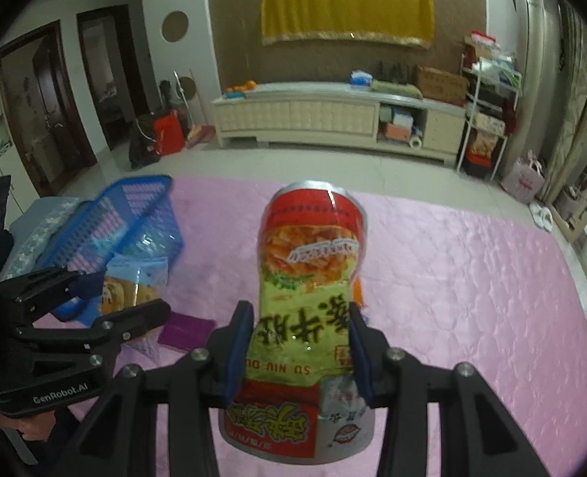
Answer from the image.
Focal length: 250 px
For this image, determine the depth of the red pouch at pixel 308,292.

The distance between the lens and the red pouch at pixel 308,292 is 0.1 m.

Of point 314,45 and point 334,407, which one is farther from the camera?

Looking at point 334,407 and point 314,45, the one further back is point 314,45.

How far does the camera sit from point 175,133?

Seen from the camera, point 175,133 lies at a depth of 1.6 m.

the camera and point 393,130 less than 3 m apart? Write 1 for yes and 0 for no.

1

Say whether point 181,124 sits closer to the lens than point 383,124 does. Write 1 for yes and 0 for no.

0

